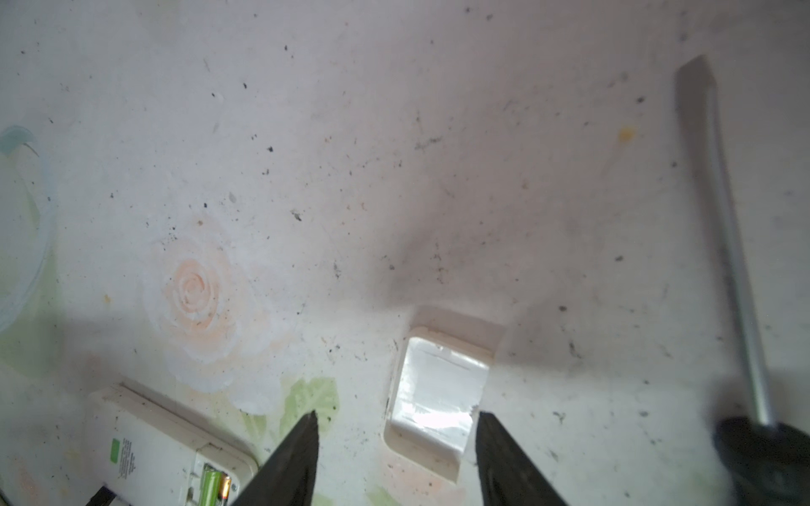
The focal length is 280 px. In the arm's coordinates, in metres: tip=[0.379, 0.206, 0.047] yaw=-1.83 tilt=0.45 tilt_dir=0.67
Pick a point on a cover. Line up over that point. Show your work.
Cover: at (437, 384)
Spot straight below the gripper: (420, 376)
Offset right in the image ≈ 0.008 m
Offset up in the image ≈ -0.001 m
Image right, in the arm's axes = (cos(yaw), sin(yaw)) = (cos(-1.83), sin(-1.83)) = (-0.256, -0.967)
Image up, in the arm's axes = (-sin(yaw), cos(yaw)) = (0.967, -0.256)
Move = offset right × image right + offset up × image up = 0.008 × (-0.256, -0.967) + (-0.001) × (0.967, -0.256) = (-0.003, -0.007) m
Target = tip + move = (0.379, 0.206) + (-0.003, -0.007) = (0.376, 0.199) m
Length of the move = √((-0.003)² + (-0.007)²) = 0.008 m
Lined up to begin with (within 0.02 m)? 0.008 < 0.02, so yes
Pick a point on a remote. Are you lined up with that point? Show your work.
Remote: at (148, 448)
Spot straight below the gripper: (420, 376)
Offset right in the image ≈ -0.207 m
Offset up in the image ≈ -0.095 m
Image right, in the arm's axes = (cos(yaw), sin(yaw)) = (cos(-1.83), sin(-1.83)) = (-0.256, -0.967)
Image up, in the arm's axes = (-sin(yaw), cos(yaw)) = (0.967, -0.256)
Move = offset right × image right + offset up × image up = -0.207 × (-0.256, -0.967) + (-0.095) × (0.967, -0.256) = (-0.039, 0.224) m
Target = tip + move = (0.379, 0.206) + (-0.039, 0.224) = (0.340, 0.430) m
Length of the move = √((-0.039)² + 0.224²) = 0.227 m
Lined up (within 0.02 m)? 0.227 ≥ 0.02, so no
